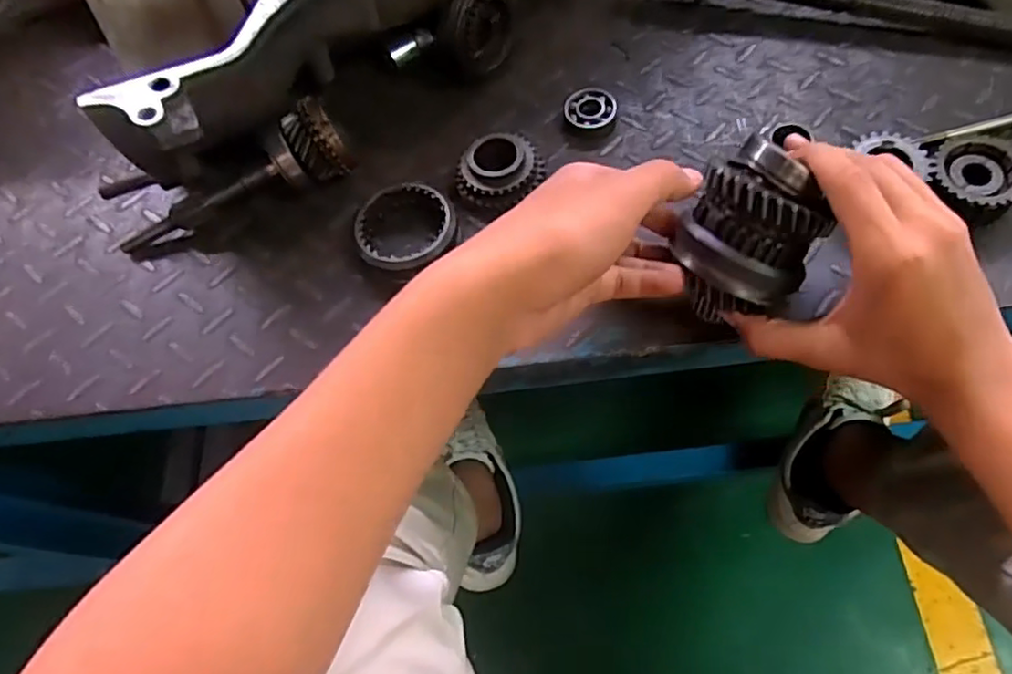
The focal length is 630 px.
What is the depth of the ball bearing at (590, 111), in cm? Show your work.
Opposite edges: (562, 111), (618, 111)
Real size ≈ 4.2 cm
Size in the image = 618 − 562 = 56 px
Distance from the camera = focal length × real size / size in the image = 630 × 4.2 / 56 = 47.2 cm
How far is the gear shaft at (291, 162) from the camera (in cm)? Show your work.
Opposite edges: (119, 245), (352, 158)
Real size ≈ 17.8 cm
Size in the image = √((352 − 119)² + (245 − 158)²) = 249 px
Distance from the camera = focal length × real size / size in the image = 630 × 17.8 / 249 = 45.0 cm
